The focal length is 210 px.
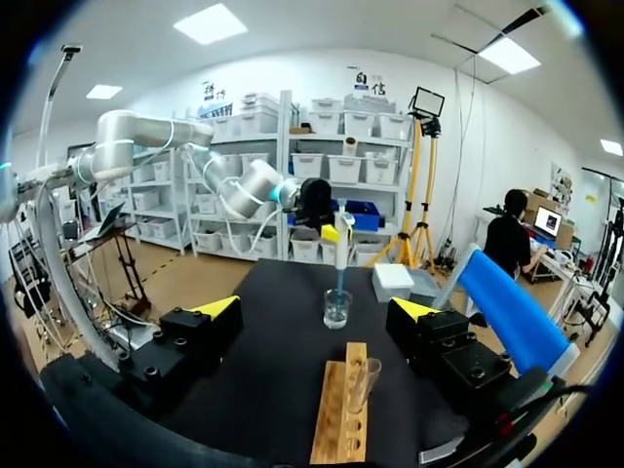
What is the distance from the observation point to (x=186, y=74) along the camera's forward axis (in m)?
2.03

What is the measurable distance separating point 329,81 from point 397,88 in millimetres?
802

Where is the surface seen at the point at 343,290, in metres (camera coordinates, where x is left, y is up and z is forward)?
(-0.087, -0.197, 0.626)

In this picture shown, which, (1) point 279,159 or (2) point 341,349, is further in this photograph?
(1) point 279,159

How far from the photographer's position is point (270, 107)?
1.76 meters

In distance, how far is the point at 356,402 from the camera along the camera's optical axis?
0.18m

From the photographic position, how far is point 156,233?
2357mm

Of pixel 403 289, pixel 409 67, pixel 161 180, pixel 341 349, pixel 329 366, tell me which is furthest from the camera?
pixel 161 180

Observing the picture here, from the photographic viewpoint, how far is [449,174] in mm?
2058

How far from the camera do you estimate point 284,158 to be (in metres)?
1.78

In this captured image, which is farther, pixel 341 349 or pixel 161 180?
pixel 161 180

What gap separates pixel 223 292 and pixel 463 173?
9.850 feet

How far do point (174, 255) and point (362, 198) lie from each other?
8.221 feet

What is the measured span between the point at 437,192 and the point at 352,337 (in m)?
2.30

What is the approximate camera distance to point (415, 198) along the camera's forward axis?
2.19m

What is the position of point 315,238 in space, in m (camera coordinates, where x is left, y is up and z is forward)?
(0.009, -0.110, 2.142)

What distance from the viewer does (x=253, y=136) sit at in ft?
5.76

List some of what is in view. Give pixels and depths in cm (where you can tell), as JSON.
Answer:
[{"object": "beaker", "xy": [337, 308]}, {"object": "rack", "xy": [341, 413]}, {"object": "tube", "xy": [367, 380], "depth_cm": 16.0}, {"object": "white box", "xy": [394, 281], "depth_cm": 55.9}]
